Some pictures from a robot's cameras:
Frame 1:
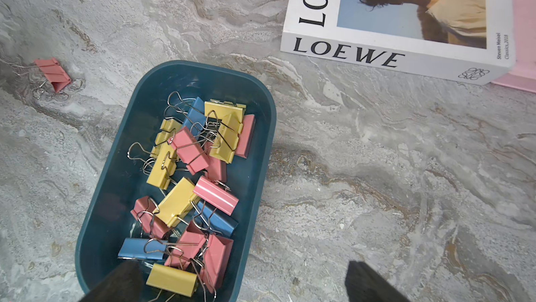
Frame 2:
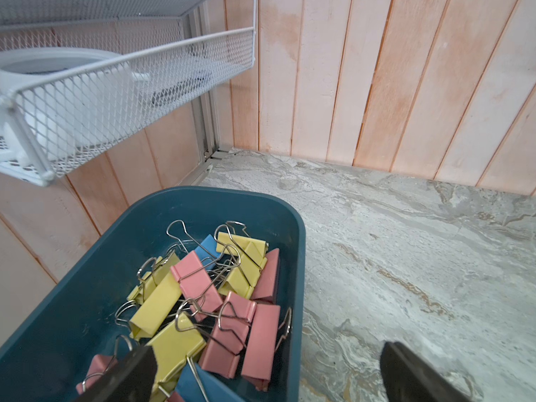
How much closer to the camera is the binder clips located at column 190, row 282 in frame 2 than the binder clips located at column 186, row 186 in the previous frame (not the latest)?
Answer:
5.7 centimeters
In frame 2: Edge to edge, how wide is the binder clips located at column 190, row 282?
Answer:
2.7 centimeters
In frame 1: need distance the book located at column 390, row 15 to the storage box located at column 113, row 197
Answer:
39.6 centimeters
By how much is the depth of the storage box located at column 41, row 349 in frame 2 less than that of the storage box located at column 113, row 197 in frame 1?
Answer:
9.8 centimeters
